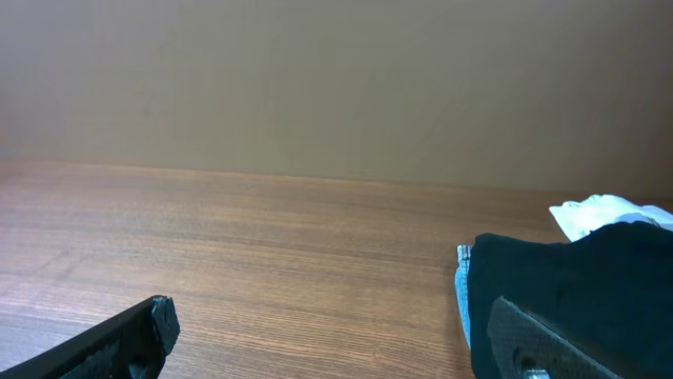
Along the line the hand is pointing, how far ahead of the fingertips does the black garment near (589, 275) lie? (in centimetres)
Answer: 22.6 cm
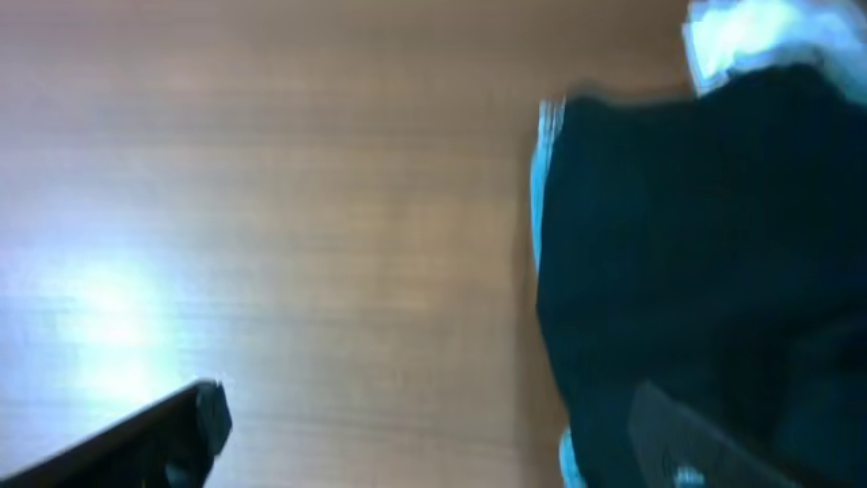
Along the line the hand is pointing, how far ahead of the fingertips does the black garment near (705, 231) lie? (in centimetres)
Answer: 23.1 cm
